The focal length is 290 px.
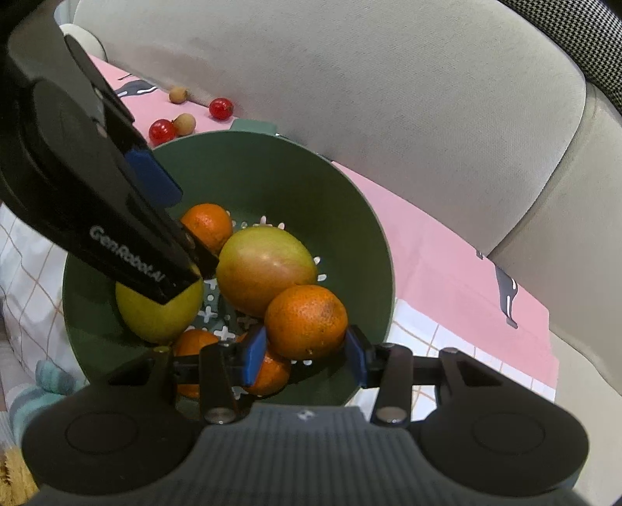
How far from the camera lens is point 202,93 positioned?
0.321 m

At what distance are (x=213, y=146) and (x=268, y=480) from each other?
196 mm

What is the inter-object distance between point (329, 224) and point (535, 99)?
25.8cm

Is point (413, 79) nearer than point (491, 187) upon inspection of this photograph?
Yes

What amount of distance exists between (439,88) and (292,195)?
0.189 metres

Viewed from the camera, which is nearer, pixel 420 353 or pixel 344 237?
pixel 344 237

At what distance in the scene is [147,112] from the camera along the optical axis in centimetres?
29.2

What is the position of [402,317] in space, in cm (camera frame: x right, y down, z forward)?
(7.3, 4.2, 22.7)

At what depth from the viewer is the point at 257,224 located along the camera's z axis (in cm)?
23.5

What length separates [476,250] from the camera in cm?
29.7

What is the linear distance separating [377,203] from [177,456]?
284 mm

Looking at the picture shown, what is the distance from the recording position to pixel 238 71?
0.288 meters

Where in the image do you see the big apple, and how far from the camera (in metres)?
[264, 273], 0.167 metres

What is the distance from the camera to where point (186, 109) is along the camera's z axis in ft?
1.023

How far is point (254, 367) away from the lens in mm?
104

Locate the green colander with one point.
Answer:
(272, 134)

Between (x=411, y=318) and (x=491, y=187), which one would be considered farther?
(x=491, y=187)

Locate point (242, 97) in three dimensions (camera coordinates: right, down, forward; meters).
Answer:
(-0.086, -0.206, 0.307)

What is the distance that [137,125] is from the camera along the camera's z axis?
274mm
